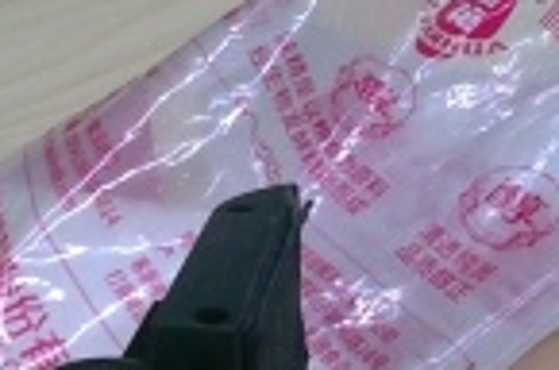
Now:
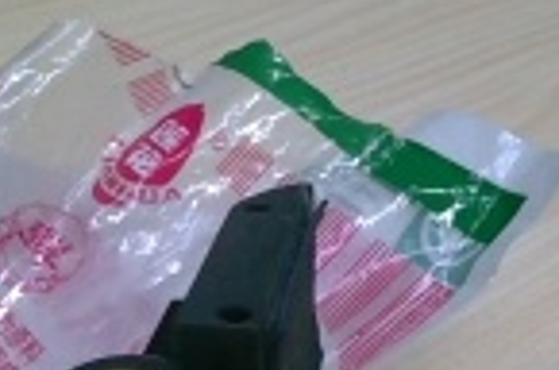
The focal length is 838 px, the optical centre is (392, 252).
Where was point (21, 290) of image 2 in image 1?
[358, 135]
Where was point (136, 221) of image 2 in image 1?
[460, 73]
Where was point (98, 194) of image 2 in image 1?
[422, 48]
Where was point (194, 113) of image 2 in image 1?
out of view
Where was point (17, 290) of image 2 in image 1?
[354, 135]
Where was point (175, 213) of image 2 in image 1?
[501, 64]
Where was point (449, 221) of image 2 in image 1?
out of view
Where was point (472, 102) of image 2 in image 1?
out of view
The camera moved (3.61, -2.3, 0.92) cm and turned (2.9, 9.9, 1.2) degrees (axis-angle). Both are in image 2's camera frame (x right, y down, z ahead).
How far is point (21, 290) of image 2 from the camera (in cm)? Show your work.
In image 1: (358, 135)
Lens distortion: small
With the camera's turn undone = (358, 135) rotated by (-2.9, -9.9, -1.2) degrees = (209, 178)
Parallax in x = 209 - 21 = 188 px
Pixels from centre = 209 - 392 = -183 px
Depth = (focal length * move right - pixels from centre * move ahead) / parallax = (838 * 3.61 - (-183) * 0.92) / 188 = (3025.18 - (-168.36)) / 188 = 3193.54 / 188 = 17.0 cm
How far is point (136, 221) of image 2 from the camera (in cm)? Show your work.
In image 1: (460, 73)
Lens distortion: small
With the camera's turn undone = (460, 73) rotated by (-2.9, -9.9, -1.2) degrees = (312, 117)
Parallax in x = 312 - 136 = 176 px
Pixels from centre = 312 - 392 = -80 px
Depth = (focal length * move right - pixels from centre * move ahead) / parallax = (838 * 3.61 - (-80) * 0.92) / 176 = (3025.18 - (-73.6)) / 176 = 3098.78 / 176 = 17.6 cm
